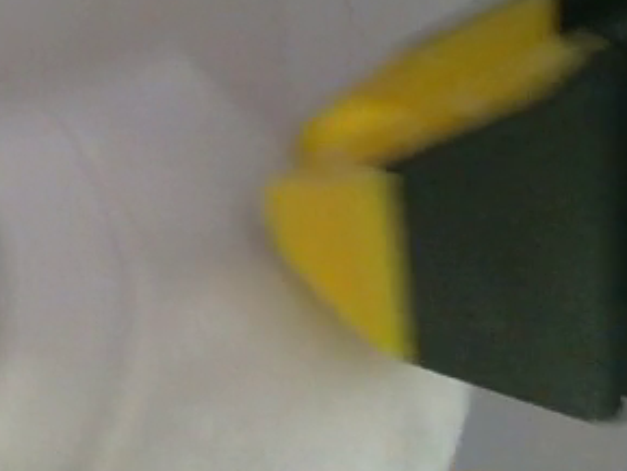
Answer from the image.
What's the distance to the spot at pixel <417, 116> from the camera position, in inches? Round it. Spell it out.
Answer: Seven inches.
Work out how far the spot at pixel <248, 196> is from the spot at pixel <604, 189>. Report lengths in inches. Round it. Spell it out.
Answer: Three inches.
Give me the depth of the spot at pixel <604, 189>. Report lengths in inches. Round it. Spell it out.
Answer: Five inches.
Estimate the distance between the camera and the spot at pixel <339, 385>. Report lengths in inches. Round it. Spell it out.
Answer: Seven inches.
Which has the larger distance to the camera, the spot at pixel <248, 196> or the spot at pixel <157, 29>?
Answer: The spot at pixel <157, 29>.
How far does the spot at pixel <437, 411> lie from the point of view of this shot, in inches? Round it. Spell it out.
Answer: Eight inches.
